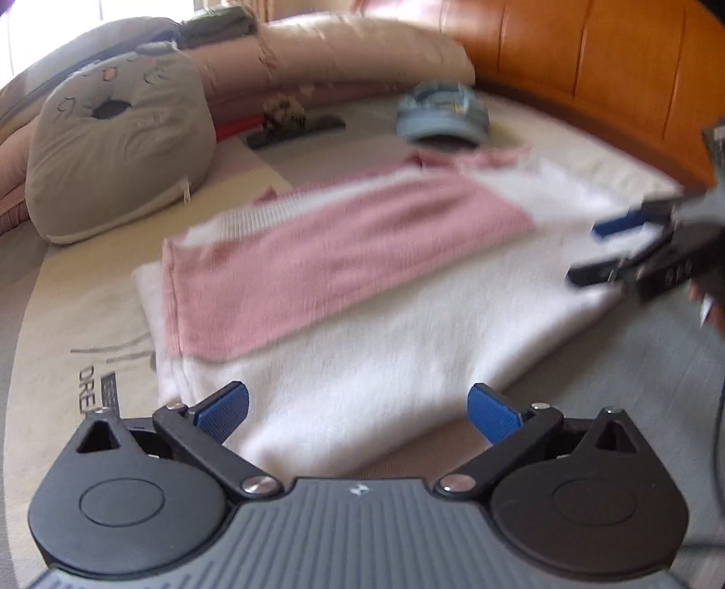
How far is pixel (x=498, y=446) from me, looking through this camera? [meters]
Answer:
0.075 m.
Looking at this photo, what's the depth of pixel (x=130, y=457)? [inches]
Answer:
2.4 in.
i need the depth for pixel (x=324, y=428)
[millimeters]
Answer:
163 mm.
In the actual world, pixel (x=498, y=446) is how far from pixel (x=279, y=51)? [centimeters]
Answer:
69.8 cm.
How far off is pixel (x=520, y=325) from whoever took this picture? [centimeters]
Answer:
20.0 cm.
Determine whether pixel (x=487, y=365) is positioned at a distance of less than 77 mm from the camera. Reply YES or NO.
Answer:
NO.
